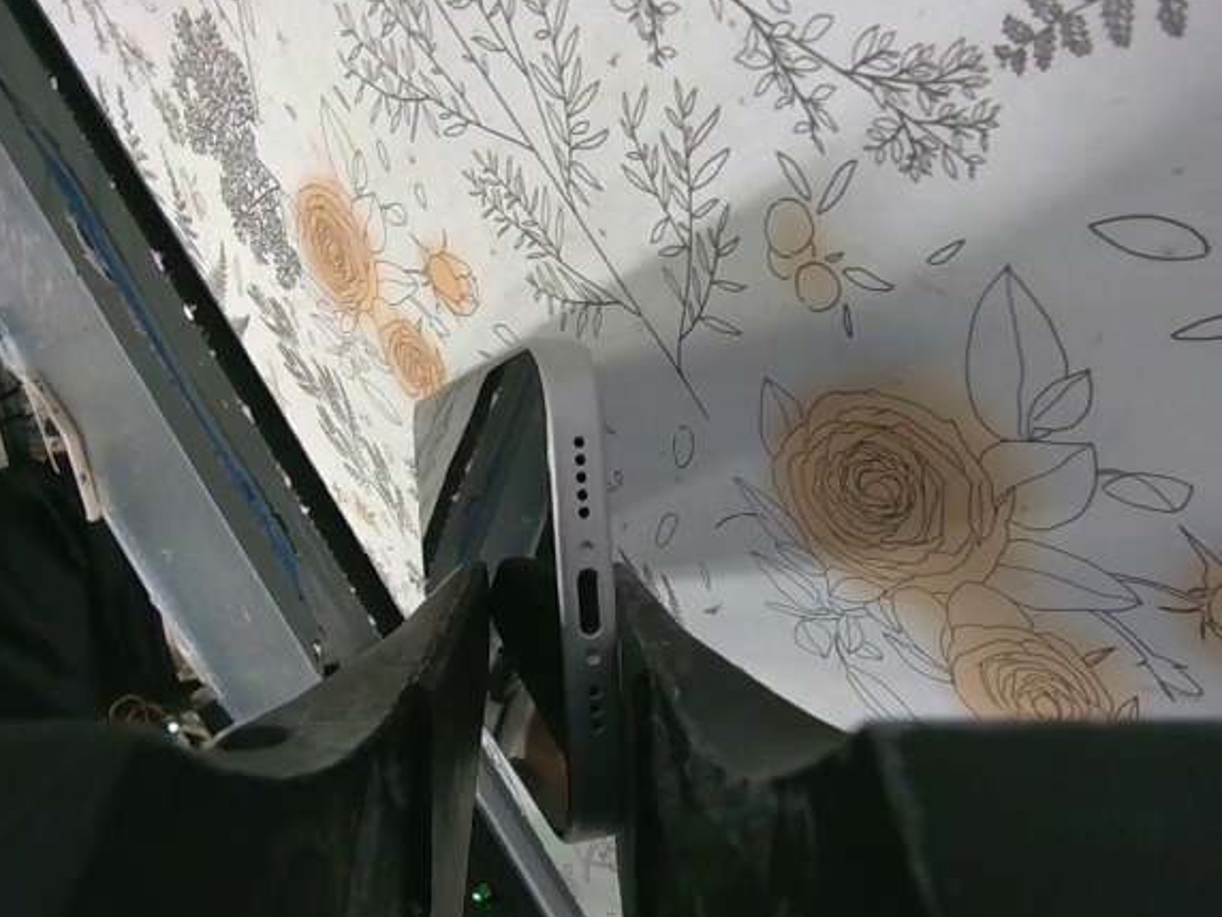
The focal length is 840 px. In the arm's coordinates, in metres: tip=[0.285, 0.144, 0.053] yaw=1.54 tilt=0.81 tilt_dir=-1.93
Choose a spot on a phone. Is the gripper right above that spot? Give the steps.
Phone: pixel (518, 488)
Going straight down, the gripper lands at: (698, 473)
Offset right in the image ≈ 0.001 m
Offset up in the image ≈ 0.025 m
Image right, in the arm's axes = (cos(yaw), sin(yaw)) = (cos(1.54), sin(1.54)) = (0.031, 1.000)
Image up, in the arm's axes = (-sin(yaw), cos(yaw)) = (-1.000, 0.031)
Move = offset right × image right + offset up × image up = 0.001 × (0.031, 1.000) + 0.025 × (-1.000, 0.031) = (-0.025, 0.002) m
Goal = tip + move = (0.285, 0.144) + (-0.025, 0.002) = (0.260, 0.146) m
Distance to move = √((-0.025)² + 0.002²) = 0.025 m
Lined up (within 0.02 m)? 0.025 ≥ 0.02, so no
